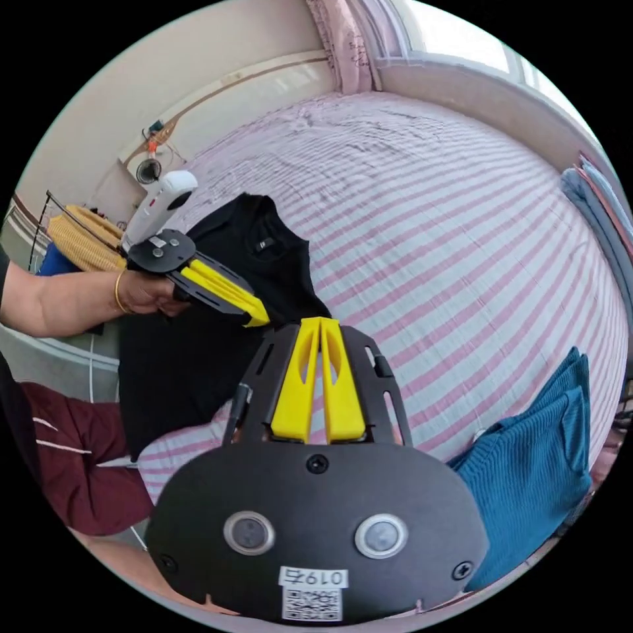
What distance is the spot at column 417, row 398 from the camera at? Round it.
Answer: 23 centimeters
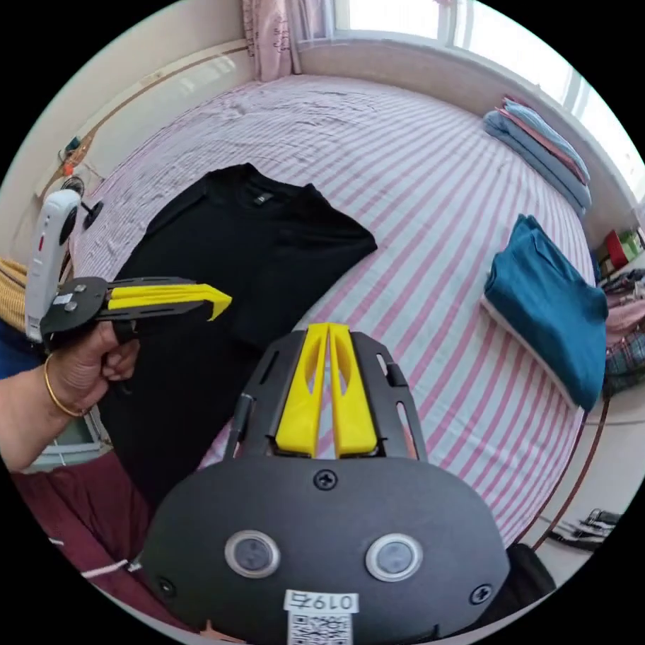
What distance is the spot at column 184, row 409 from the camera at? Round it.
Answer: 31 centimeters
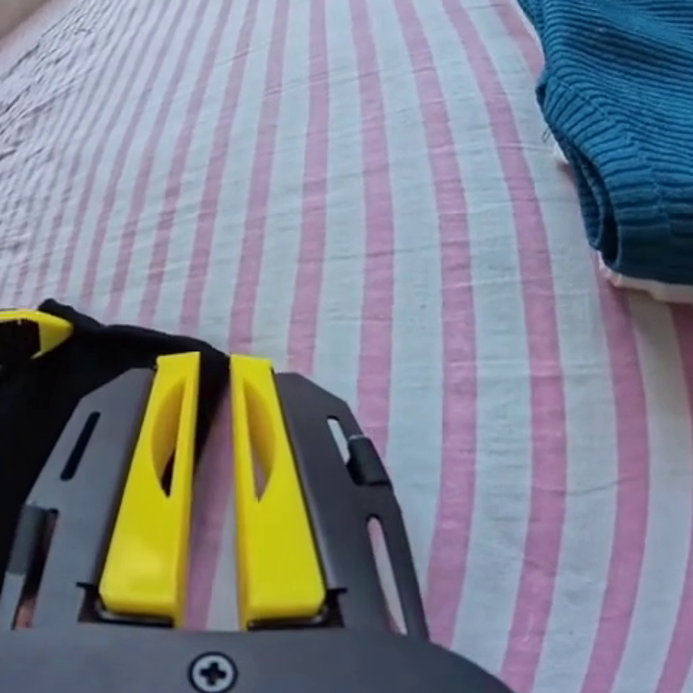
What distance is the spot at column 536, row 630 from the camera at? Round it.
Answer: 16 centimeters
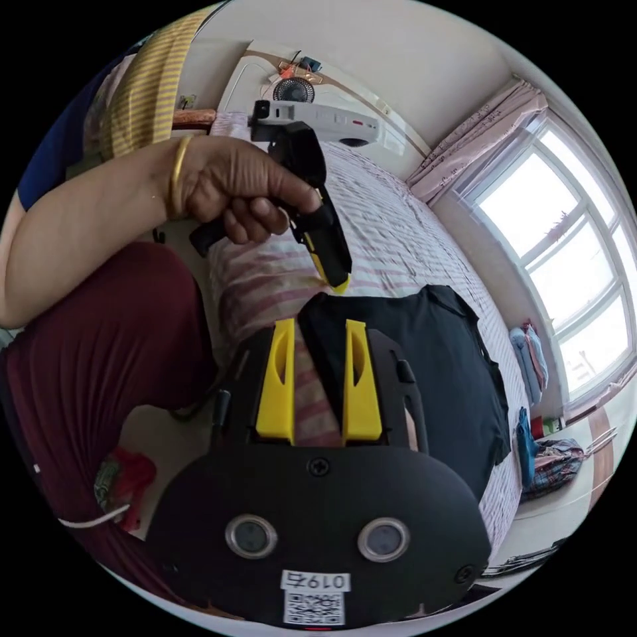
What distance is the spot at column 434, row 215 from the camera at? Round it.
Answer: 194 centimeters
